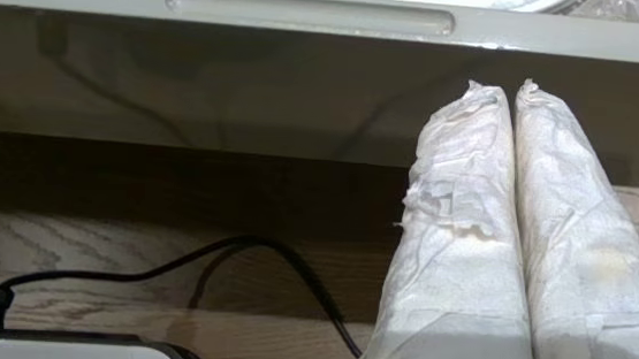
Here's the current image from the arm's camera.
- What distance is pixel column 234, row 180 from the camera at in mm? Number only.
= 943
- Which of pixel column 339, row 291 and pixel column 7, row 65 is at the greater distance from the camera?
= pixel column 339, row 291
- What's the distance from my viewpoint to pixel column 37, row 12 in mm? Number only.
= 333
- For the log: distance between pixel column 37, row 12 and pixel column 374, row 38 in mm? Number only.
= 142
- Pixel column 24, row 310 or pixel column 374, row 38: which one is nearer the camera?
= pixel column 374, row 38
- Under 400 millimetres from the camera, pixel column 264, row 290?
= Nope
